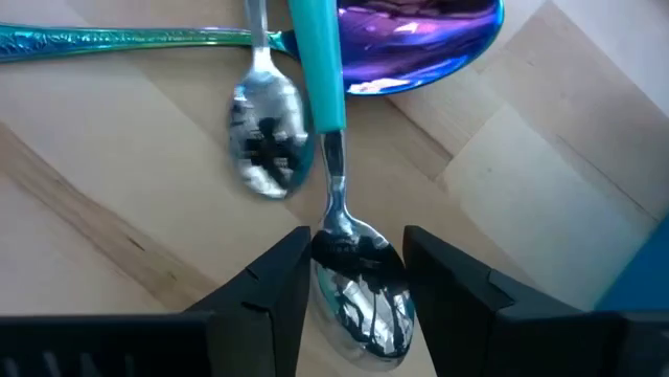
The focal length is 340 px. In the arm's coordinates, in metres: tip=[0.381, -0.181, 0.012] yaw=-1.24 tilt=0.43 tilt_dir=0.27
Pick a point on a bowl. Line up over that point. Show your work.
Bowl: pixel (345, 257)
Going straight down, the gripper lands at: (366, 245)
Gap right in the image ~ -0.006 m
Gap up in the image ~ -0.003 m
Image right, in the arm's axes = (cos(yaw), sin(yaw)) = (cos(-1.24), sin(-1.24)) = (0.325, -0.946)
Image up, in the arm's axes = (-sin(yaw), cos(yaw)) = (0.946, 0.325)
Move = gap right * image right + gap up * image up = -0.006 * (0.325, -0.946) + (-0.003) * (0.946, 0.325) = (-0.005, 0.005) m
Target = tip + move = (0.381, -0.181) + (-0.005, 0.005) = (0.376, -0.176) m
Length of the move = sqrt((-0.005)**2 + 0.005**2) = 0.007 m
Already lined up (within 0.02 m)? 0.007 < 0.02, so yes
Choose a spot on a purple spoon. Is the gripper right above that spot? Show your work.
Purple spoon: pixel (419, 42)
Going straight down, the gripper lands at: (366, 245)
Gap right in the image ~ 0.015 m
Gap up in the image ~ 0.063 m
Image right, in the arm's axes = (cos(yaw), sin(yaw)) = (cos(-1.24), sin(-1.24)) = (0.325, -0.946)
Image up, in the arm's axes = (-sin(yaw), cos(yaw)) = (0.946, 0.325)
Move = gap right * image right + gap up * image up = 0.015 * (0.325, -0.946) + 0.063 * (0.946, 0.325) = (0.064, 0.006) m
Target = tip + move = (0.381, -0.181) + (0.064, 0.006) = (0.445, -0.175) m
Length of the move = sqrt(0.064**2 + 0.006**2) = 0.064 m
Lined up (within 0.02 m)? 0.064 >= 0.02, so no
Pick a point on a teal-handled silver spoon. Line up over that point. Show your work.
Teal-handled silver spoon: pixel (360, 293)
Going straight down, the gripper lands at: (366, 245)
Gap right in the image ~ -0.003 m
Gap up in the image ~ -0.014 m
Image right, in the arm's axes = (cos(yaw), sin(yaw)) = (cos(-1.24), sin(-1.24)) = (0.325, -0.946)
Image up, in the arm's axes = (-sin(yaw), cos(yaw)) = (0.946, 0.325)
Move = gap right * image right + gap up * image up = -0.003 * (0.325, -0.946) + (-0.014) * (0.946, 0.325) = (-0.014, -0.002) m
Target = tip + move = (0.381, -0.181) + (-0.014, -0.002) = (0.367, -0.183) m
Length of the move = sqrt((-0.014)**2 + (-0.002)**2) = 0.014 m
Already lined up (within 0.02 m)? 0.014 < 0.02, so yes
